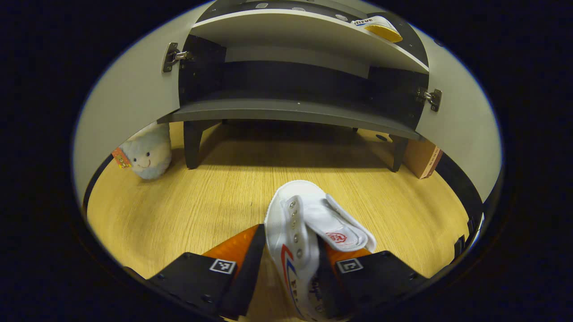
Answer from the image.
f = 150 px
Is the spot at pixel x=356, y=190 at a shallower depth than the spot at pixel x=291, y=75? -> Yep.
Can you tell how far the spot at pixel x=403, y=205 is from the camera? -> ~20.8 cm.
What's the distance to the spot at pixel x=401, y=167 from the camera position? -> ~31.4 cm.
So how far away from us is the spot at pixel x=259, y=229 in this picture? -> ~13.6 cm.
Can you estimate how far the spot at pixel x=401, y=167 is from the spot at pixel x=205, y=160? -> ~50.4 cm.
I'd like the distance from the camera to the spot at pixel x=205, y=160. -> ~26.4 cm.
